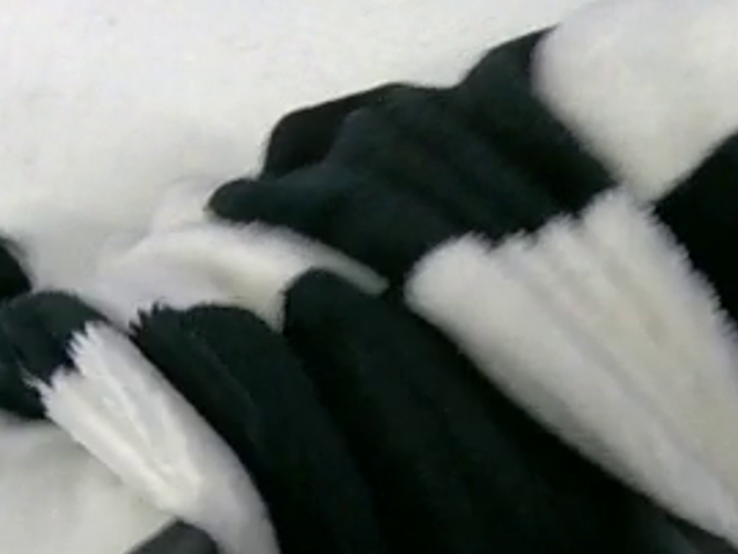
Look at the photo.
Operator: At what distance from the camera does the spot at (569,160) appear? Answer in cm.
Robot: 17.6cm.
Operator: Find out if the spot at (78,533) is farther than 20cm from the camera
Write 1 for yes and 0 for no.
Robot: 0
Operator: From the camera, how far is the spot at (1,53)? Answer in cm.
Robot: 39.5cm.
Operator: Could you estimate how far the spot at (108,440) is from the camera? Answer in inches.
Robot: 5.6in.
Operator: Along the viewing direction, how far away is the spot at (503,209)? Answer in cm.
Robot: 16.9cm.
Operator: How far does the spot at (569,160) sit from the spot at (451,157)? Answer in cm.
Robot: 1.9cm.
